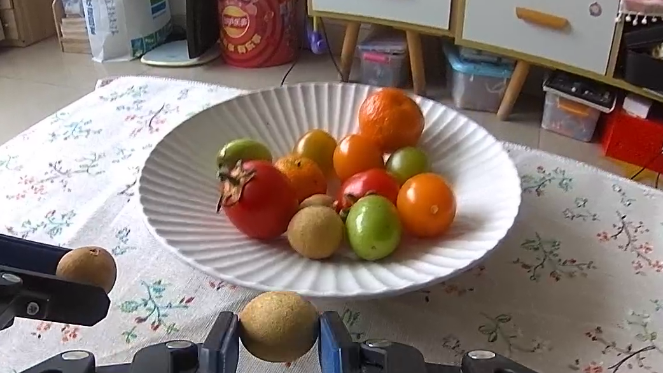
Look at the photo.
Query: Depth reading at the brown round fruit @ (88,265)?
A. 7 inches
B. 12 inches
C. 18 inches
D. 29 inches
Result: A.
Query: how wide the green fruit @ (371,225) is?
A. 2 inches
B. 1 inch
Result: B.
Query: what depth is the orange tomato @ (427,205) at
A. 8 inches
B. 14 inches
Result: A.
